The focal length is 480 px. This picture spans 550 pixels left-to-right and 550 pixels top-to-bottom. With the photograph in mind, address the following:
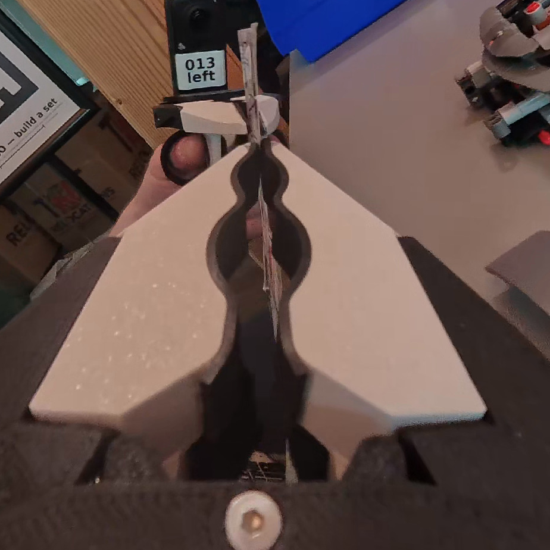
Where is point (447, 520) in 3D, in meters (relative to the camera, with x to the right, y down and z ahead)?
(0.018, 0.024, 0.056)

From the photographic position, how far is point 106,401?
68mm

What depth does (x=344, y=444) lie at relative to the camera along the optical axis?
0.254ft

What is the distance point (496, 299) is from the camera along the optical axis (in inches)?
7.67

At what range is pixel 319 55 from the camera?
509 mm

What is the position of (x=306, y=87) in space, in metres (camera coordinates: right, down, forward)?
(0.034, -0.202, 0.479)

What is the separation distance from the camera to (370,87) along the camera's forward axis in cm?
38.3

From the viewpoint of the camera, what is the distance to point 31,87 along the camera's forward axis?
0.741 meters

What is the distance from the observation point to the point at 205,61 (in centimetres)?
35.3

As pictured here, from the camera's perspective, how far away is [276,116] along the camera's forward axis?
0.276 meters

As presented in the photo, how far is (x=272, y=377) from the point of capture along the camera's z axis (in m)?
0.246
